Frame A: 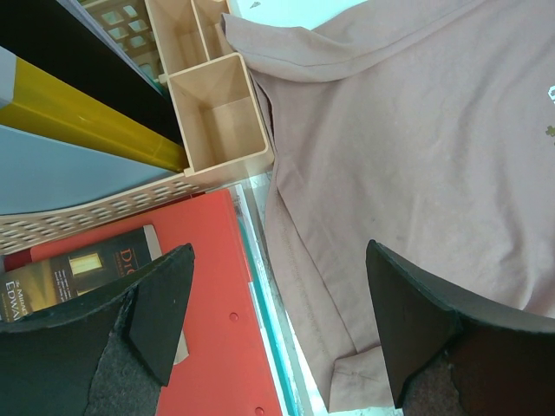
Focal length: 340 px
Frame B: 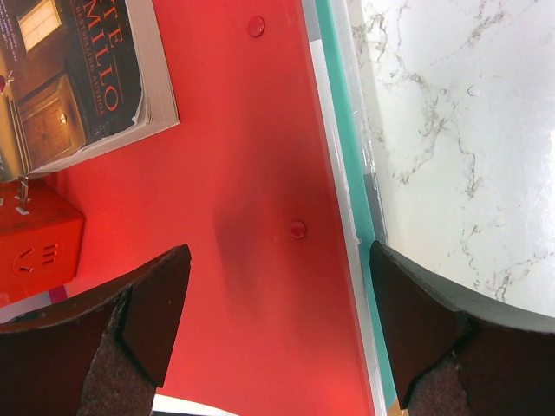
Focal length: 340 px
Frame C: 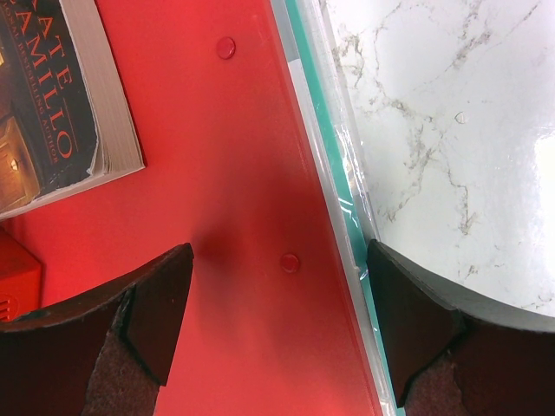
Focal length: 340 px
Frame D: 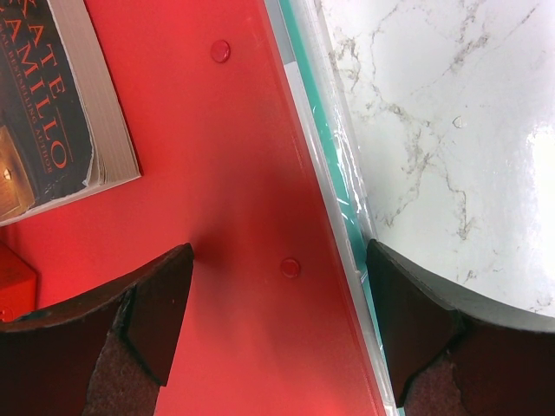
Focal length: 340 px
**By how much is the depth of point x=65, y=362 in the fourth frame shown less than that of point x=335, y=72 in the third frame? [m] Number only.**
0.092

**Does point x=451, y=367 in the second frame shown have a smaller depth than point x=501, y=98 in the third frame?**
yes

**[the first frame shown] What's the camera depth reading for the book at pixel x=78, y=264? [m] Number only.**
0.331

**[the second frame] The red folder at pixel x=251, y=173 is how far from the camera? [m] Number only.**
0.158

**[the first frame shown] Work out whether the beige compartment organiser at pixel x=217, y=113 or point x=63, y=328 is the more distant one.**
beige compartment organiser at pixel x=217, y=113

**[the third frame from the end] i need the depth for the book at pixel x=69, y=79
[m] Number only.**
0.186

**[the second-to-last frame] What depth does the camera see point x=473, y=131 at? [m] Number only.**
0.141

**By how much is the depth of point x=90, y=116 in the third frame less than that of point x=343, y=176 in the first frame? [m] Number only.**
0.201

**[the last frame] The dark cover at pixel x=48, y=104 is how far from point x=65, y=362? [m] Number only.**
0.133

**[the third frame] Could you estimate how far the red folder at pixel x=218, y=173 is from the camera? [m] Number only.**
0.150

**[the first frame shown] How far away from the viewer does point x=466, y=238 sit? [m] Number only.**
0.331

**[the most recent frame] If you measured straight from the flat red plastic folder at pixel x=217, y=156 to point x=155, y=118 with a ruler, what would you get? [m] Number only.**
0.035

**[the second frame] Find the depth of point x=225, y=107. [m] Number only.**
0.158

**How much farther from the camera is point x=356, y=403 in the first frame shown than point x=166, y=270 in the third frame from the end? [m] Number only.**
0.217

